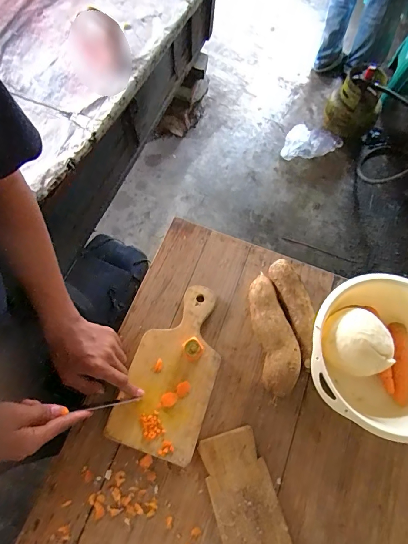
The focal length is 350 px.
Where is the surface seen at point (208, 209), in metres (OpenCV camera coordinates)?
(0.019, -0.291, 1.602)

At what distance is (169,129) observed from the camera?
1755 mm

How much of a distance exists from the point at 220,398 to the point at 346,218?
1.296 meters

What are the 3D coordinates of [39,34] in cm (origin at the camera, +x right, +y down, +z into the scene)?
(-42.9, -61.8, 90.1)

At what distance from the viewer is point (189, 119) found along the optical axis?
1757 mm

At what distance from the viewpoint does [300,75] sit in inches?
76.31

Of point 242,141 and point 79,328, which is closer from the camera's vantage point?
point 79,328

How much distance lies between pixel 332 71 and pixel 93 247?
5.634 feet

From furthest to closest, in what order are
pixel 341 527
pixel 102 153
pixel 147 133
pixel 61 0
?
1. pixel 147 133
2. pixel 102 153
3. pixel 61 0
4. pixel 341 527

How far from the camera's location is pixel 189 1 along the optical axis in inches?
38.69

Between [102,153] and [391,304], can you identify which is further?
[102,153]

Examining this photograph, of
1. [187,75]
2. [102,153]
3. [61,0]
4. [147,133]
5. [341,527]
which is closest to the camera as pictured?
[341,527]

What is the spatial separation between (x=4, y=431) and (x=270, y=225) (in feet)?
4.491

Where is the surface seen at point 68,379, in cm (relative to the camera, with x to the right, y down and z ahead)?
(-21.1, 16.6, 53.6)

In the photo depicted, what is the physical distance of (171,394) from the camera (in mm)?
567

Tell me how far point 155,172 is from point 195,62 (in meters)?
0.544

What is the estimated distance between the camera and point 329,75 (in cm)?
199.0

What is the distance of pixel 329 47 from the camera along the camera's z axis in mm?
1869

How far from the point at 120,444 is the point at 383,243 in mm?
1391

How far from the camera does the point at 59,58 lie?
876mm

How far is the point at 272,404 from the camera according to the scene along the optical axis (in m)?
0.579

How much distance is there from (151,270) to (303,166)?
132.3 centimetres

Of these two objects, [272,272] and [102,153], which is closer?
[272,272]
